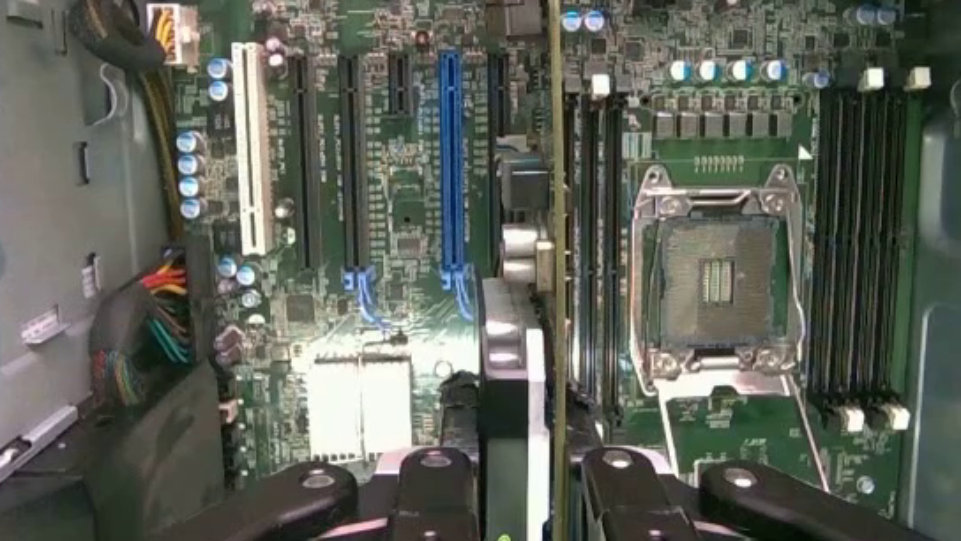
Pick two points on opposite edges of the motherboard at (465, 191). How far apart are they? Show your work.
Real size ≈ 31.4 cm
Endpoints: (185, 178), (912, 212)
Size in pixels = √((912 − 185)² + (212 − 178)²) = 728 px
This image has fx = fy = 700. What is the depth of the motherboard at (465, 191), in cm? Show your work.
Depth = focal length × real size / size in pixels = 700 × 31.4 / 728 = 30.2 cm
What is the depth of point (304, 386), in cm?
30.4
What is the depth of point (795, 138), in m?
0.300
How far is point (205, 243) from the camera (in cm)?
28.9
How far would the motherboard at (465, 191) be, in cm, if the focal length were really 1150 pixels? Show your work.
Depth = focal length × real size / size in pixels = 1150 × 31.4 / 728 = 49.6 cm
